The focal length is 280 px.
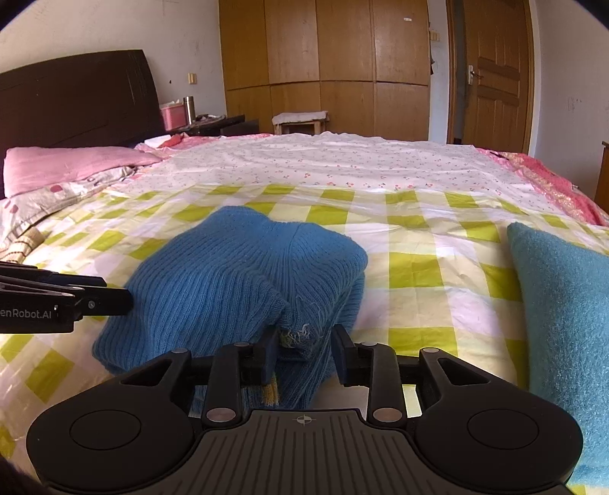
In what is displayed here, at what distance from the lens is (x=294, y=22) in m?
1.602

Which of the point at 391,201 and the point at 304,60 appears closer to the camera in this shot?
the point at 391,201

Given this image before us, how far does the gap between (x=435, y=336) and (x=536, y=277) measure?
113 mm

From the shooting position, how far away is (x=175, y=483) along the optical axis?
3.5 cm

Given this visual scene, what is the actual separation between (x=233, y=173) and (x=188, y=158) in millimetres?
373

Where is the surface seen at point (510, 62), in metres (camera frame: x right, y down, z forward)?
(1.879, -1.831, 1.577)

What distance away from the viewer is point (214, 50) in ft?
5.852

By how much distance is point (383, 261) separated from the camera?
0.296 m

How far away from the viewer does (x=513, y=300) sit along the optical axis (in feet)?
0.763

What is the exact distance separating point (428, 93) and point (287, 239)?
7.007 ft

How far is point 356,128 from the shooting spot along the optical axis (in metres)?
1.990

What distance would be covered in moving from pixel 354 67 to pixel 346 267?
212.1cm

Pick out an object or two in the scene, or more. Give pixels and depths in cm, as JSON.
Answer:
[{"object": "blue knit sweater", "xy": [244, 282], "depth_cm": 16.2}]

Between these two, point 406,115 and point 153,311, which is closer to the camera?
point 153,311

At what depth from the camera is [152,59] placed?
124.1 cm

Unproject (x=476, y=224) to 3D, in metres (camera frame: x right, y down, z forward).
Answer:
(0.248, -0.055, 0.355)

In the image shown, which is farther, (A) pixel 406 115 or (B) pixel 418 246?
(A) pixel 406 115

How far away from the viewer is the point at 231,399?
6.1cm
